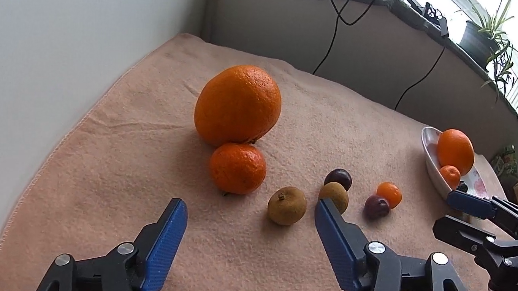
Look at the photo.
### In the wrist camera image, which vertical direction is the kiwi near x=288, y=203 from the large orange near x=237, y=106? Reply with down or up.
down

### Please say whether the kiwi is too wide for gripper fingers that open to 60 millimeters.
no

